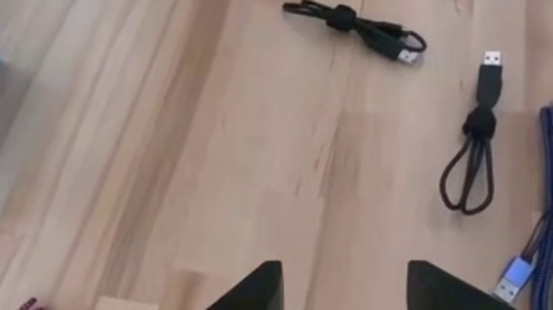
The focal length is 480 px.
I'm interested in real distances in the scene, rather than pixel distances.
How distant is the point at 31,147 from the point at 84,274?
4.70 inches

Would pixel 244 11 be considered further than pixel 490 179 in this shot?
Yes

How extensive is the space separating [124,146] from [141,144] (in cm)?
1.4

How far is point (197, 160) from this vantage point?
1.169 ft

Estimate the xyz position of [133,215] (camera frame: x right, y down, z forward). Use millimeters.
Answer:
(-101, 43, 339)

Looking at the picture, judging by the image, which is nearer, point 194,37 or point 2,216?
point 2,216

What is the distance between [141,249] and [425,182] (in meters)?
0.201

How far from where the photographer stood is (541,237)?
0.296m

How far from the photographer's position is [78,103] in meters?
0.397

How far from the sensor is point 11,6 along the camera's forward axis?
1.523 feet

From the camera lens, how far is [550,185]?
0.312 meters

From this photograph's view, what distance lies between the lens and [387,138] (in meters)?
0.348

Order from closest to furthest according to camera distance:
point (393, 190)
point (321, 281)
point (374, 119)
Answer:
point (321, 281) → point (393, 190) → point (374, 119)

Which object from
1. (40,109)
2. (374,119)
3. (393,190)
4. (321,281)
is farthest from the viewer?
(40,109)

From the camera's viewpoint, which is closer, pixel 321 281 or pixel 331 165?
pixel 321 281

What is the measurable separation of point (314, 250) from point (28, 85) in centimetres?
27.8

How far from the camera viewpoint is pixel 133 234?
33.2 centimetres

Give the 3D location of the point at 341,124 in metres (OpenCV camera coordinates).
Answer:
(0.049, -0.022, 0.359)

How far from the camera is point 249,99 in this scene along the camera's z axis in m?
0.380

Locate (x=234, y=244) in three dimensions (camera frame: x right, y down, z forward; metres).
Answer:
(-0.028, 0.061, 0.320)

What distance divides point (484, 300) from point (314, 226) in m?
0.242

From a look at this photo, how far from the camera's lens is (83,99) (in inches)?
15.71

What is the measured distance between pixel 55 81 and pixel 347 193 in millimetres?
261
